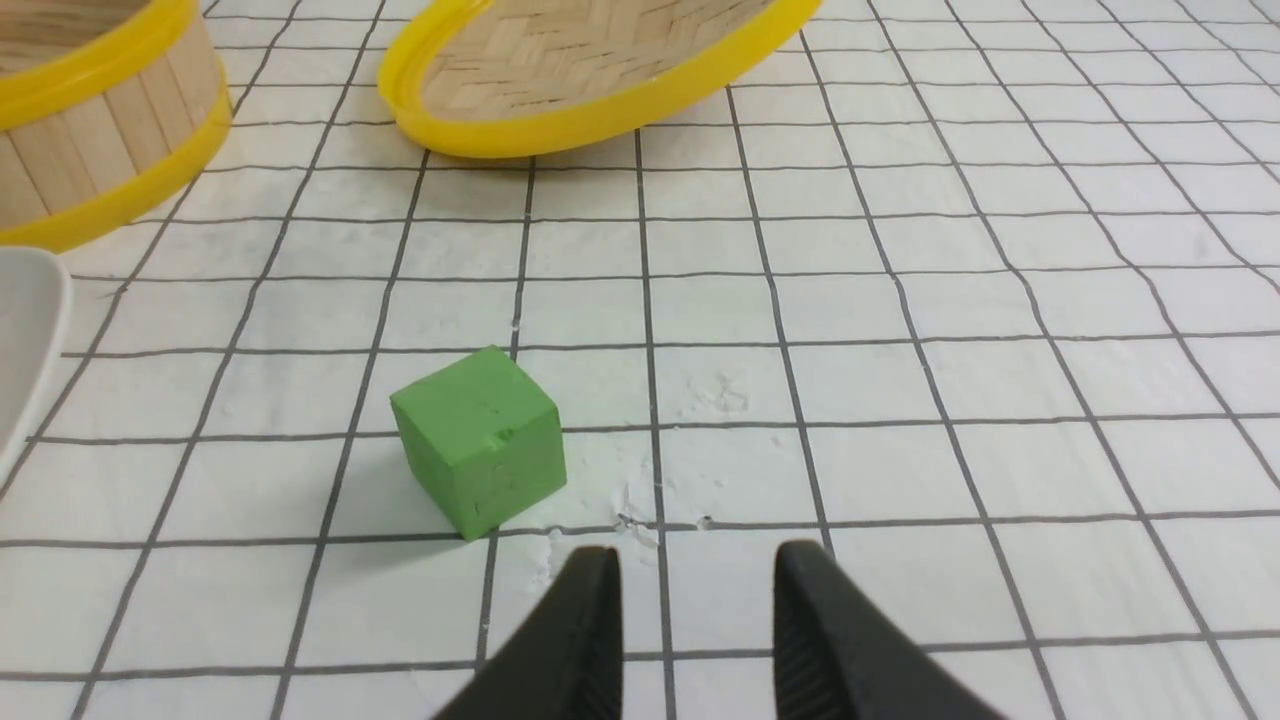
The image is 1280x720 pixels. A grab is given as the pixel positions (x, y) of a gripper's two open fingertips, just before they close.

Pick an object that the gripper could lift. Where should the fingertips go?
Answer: [[396, 512], [564, 418]]

